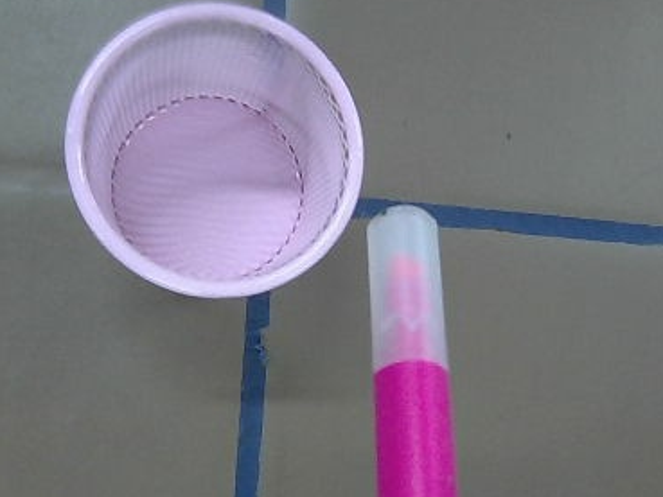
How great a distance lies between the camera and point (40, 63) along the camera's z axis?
0.347m

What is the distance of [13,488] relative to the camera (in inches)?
13.14

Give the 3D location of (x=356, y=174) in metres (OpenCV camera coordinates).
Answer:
(0.008, -0.023, 0.266)

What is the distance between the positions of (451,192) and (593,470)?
0.144 m

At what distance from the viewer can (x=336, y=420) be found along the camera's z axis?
359mm

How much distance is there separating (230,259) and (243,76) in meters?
0.077

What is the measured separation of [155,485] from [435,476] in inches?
8.63

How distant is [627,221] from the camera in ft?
1.277

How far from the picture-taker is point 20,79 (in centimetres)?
34.5

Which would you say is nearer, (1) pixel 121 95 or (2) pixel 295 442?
(1) pixel 121 95

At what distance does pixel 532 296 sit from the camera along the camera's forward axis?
37.8cm

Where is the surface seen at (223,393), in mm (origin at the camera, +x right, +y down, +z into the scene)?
(-45, 61, 351)

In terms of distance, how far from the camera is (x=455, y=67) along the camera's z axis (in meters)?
0.379

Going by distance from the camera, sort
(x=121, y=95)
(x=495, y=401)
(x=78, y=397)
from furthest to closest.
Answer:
1. (x=495, y=401)
2. (x=78, y=397)
3. (x=121, y=95)

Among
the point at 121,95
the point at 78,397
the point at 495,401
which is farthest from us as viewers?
the point at 495,401

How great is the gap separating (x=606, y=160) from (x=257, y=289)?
207 mm

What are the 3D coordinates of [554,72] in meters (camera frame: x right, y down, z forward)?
(0.103, -0.081, 0.387)

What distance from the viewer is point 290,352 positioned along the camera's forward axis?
357mm

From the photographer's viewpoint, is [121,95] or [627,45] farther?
[627,45]

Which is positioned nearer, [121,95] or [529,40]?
[121,95]

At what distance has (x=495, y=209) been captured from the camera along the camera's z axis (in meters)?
0.378

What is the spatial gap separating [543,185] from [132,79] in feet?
0.631
